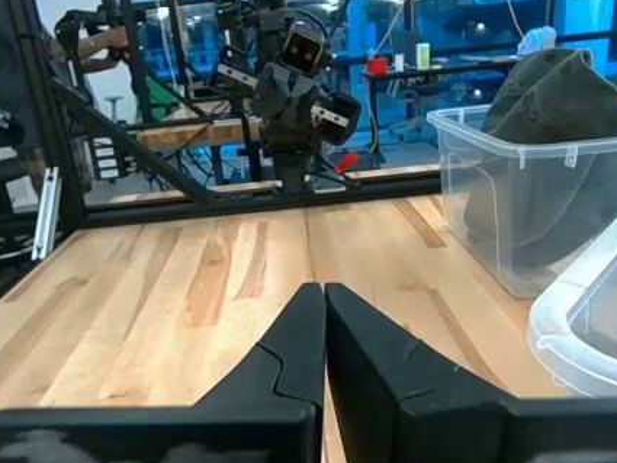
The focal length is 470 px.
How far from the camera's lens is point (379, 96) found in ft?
15.429

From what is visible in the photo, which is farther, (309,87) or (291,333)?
(309,87)

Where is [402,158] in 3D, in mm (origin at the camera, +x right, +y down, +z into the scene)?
(911, -707, 4658)

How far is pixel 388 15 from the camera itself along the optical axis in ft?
14.645

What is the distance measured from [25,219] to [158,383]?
554mm

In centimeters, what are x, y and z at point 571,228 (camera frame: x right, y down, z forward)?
(23.4, -0.3, 43.2)

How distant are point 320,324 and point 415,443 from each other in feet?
0.099

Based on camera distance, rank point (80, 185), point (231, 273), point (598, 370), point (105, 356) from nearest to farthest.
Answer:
point (598, 370) < point (105, 356) < point (231, 273) < point (80, 185)

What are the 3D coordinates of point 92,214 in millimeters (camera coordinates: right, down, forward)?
(-368, -30, 784)

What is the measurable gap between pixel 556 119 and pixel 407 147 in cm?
455.2

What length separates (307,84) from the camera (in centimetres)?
57.7

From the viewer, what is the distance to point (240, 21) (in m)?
0.601

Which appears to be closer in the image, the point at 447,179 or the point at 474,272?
the point at 474,272

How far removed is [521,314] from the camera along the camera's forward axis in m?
0.435

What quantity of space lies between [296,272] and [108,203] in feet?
1.474

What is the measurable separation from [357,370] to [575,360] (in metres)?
0.092

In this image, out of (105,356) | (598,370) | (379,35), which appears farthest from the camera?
(379,35)

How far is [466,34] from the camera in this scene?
4.476 metres

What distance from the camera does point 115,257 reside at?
644 mm

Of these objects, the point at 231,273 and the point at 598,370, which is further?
the point at 231,273

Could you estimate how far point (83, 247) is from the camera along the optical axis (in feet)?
2.269

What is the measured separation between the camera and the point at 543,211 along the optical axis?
0.422 metres

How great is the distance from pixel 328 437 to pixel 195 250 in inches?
15.11
